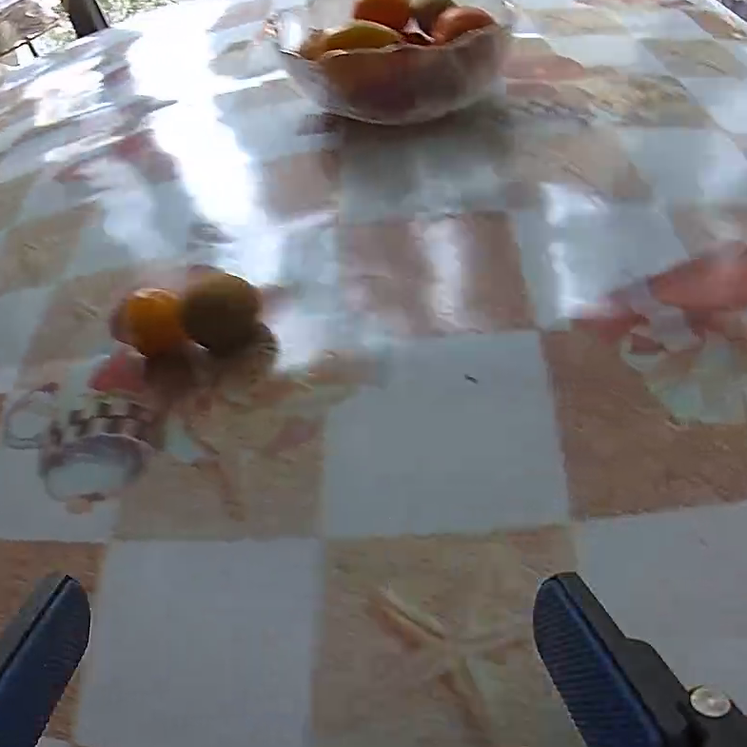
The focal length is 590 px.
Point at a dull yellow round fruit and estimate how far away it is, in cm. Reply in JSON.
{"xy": [220, 309], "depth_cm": 18.7}
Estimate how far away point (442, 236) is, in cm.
20.7
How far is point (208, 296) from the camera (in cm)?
18.6
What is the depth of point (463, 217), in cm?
21.0
